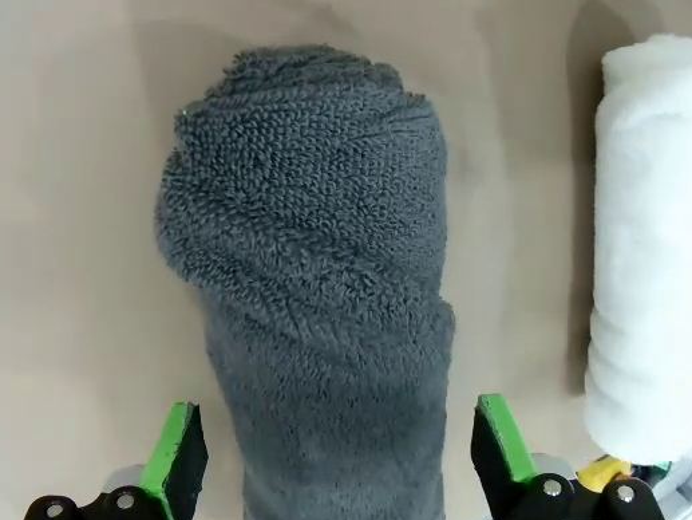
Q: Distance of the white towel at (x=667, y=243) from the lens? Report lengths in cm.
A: Around 17.0 centimeters.
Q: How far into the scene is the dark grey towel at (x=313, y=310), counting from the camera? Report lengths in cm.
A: 10.5 centimeters from the camera.
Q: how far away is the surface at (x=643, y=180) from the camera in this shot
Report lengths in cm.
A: Looks like 16.8 centimeters.
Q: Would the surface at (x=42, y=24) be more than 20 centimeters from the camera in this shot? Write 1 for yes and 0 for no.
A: 0
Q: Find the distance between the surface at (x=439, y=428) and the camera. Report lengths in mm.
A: Close to 138 millimeters.
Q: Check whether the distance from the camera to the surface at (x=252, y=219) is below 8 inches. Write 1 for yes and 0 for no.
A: 1
